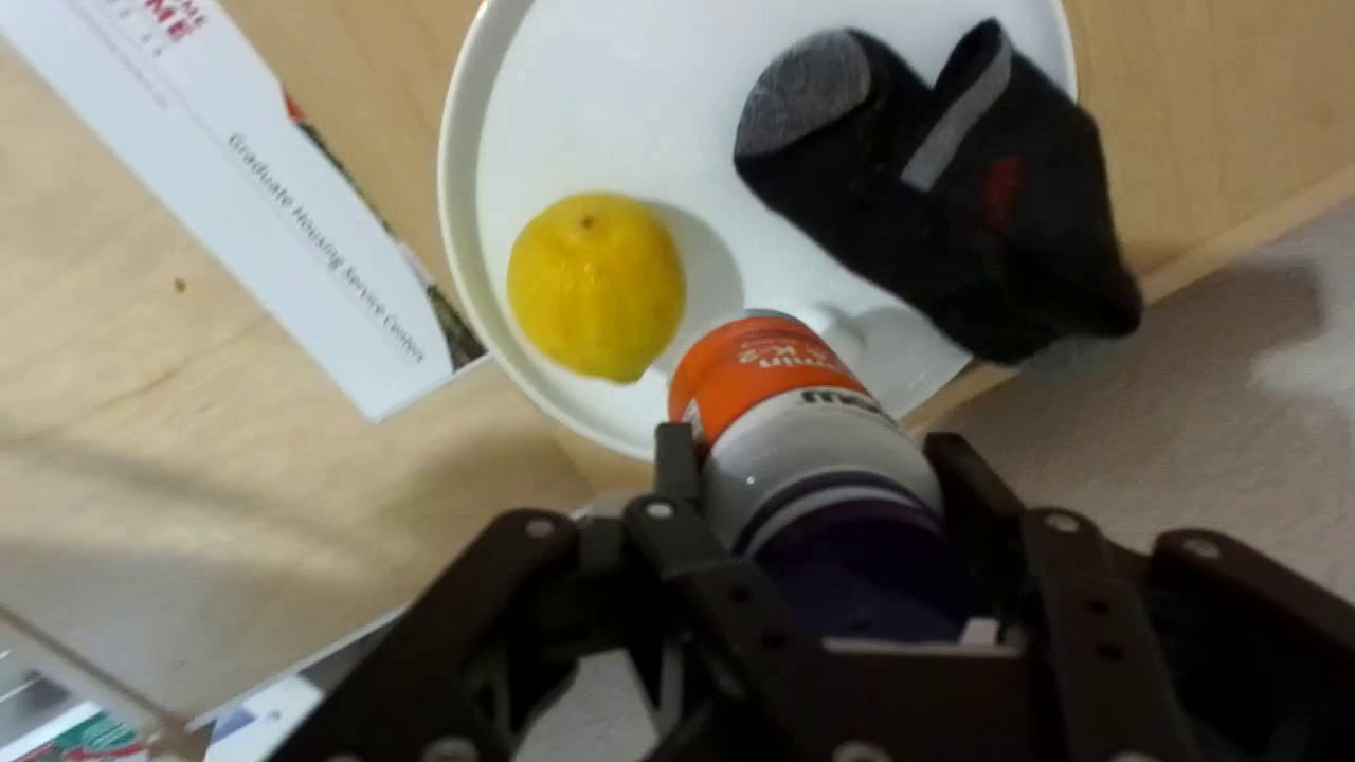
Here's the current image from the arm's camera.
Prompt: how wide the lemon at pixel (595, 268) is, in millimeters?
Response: Something like 66 mm.

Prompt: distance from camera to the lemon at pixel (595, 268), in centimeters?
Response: Close to 26.8 cm.

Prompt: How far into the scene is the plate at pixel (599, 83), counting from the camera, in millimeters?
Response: I'd estimate 292 mm.

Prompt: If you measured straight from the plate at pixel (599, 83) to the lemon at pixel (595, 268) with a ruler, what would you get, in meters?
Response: 0.077 m or so.

